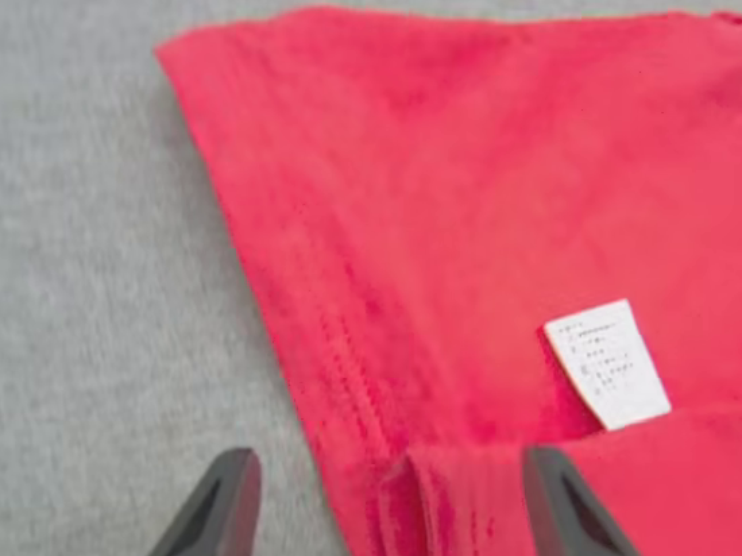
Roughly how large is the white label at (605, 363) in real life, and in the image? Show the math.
Actual span: about 3.0 cm
Edge pixels: (584, 312), (631, 424)
Span in the image = sqrt((631 - 584)^2 + (424 - 312)^2) = 121 px
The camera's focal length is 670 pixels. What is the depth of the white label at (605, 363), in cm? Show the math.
Depth = focal length * actual span / span in the image = 670 * 3.0 / 121 = 16.6 cm
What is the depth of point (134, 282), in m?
0.15
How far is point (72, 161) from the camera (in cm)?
15.7
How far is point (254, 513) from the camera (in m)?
0.10
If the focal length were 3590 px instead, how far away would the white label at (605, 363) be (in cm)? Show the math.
Depth = focal length * actual span / span in the image = 3590 * 3.0 / 121 = 89.0 cm
